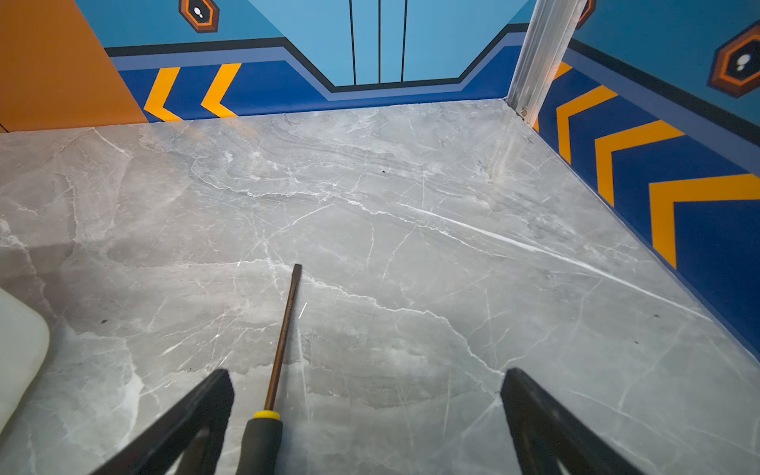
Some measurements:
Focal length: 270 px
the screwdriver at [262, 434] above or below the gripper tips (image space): Below
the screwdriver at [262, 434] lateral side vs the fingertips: Left
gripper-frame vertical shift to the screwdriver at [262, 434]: Down: 2.2 in
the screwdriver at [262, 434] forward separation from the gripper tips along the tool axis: 0.6 in
